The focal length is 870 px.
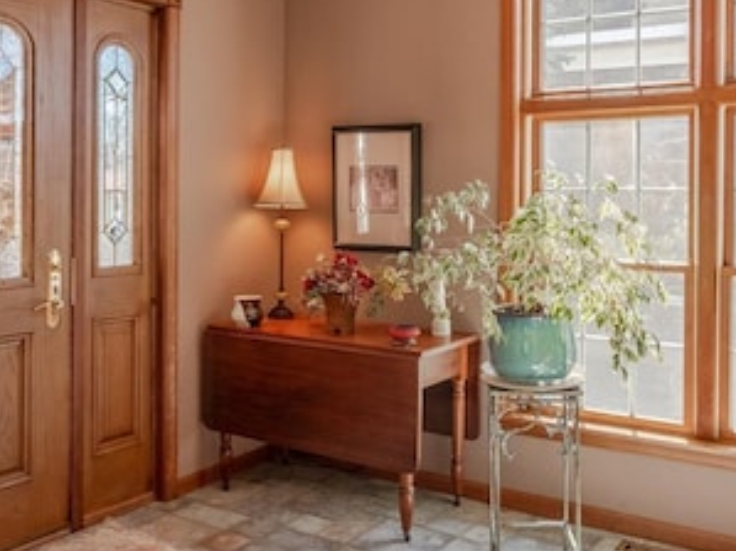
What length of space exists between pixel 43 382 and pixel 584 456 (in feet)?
6.97

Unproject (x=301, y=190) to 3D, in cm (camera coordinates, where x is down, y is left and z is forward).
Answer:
(-42, 32, 424)

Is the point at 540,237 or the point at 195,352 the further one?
the point at 195,352

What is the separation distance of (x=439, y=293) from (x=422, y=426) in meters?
0.57

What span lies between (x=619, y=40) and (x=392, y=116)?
3.41ft

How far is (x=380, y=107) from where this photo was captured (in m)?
3.95

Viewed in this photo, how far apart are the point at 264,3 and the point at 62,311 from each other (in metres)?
1.79

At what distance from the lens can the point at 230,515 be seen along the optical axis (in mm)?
3618

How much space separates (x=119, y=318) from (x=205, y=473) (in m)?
0.86

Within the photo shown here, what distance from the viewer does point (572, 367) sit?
3.21 m

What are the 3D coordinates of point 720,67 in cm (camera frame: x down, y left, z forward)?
(-77, -131, 319)

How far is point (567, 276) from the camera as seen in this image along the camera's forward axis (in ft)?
10.1

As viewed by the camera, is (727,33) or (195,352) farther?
(195,352)

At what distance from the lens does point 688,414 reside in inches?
132

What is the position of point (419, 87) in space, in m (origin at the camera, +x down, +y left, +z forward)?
(-0.84, -0.23, 3.84)

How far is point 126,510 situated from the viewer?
3.63m

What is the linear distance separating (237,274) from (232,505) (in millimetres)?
1046

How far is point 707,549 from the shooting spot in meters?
3.26

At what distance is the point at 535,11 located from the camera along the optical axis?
3605 millimetres

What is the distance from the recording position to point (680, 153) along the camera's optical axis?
333 cm
